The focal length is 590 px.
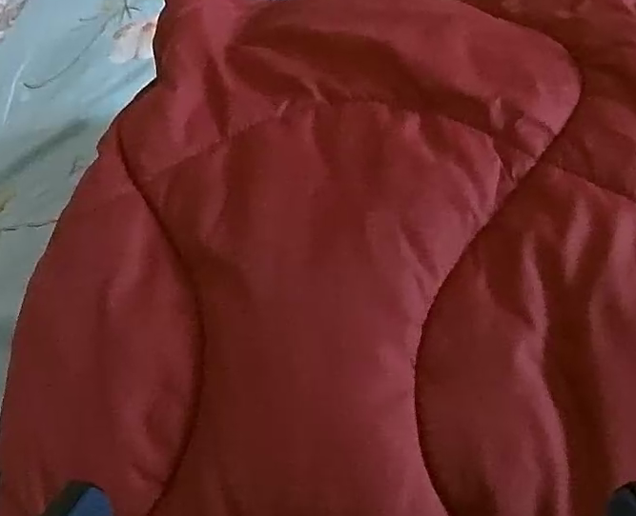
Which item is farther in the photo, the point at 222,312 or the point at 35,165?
the point at 35,165

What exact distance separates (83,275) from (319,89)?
112 mm

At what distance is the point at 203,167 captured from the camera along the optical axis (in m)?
0.21

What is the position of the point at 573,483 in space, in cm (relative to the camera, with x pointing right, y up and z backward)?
(6.3, -5.5, -12.8)

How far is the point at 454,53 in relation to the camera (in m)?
0.22

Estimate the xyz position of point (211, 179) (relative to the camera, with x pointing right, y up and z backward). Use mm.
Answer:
(-37, 28, -202)

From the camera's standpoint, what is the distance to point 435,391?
14.5 centimetres

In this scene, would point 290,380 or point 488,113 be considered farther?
point 488,113

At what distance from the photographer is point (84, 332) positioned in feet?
0.59

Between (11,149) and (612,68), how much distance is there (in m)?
0.42

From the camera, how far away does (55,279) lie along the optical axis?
0.651 ft

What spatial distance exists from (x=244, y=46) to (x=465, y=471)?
0.21m

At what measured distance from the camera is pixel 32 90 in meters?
0.46

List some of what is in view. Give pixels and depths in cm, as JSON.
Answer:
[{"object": "dark red quilted garment", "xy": [520, 284], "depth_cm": 15.4}]

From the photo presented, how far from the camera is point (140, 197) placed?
210 mm

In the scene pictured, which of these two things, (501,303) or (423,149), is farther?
(423,149)

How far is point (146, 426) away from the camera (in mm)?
159

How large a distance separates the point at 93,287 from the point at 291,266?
71mm
